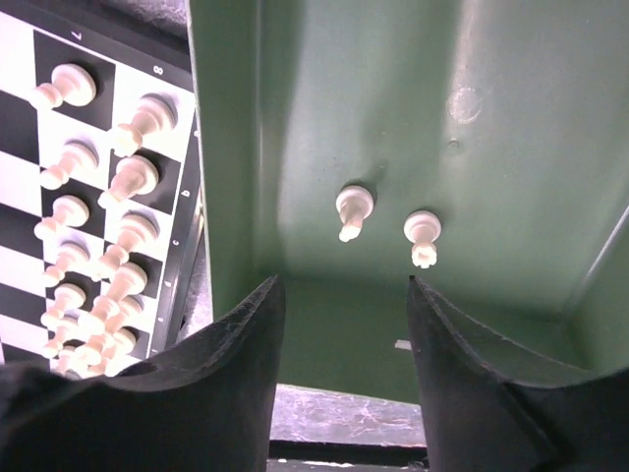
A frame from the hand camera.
Q: If you cut the picture in two and binned the half without the part of the chequered board at (1, 140), which half, left or right, did you bin?
A: right
Q: Which way should I slide the crop box to centre the chequered board at (1, 140), right or left?
A: left
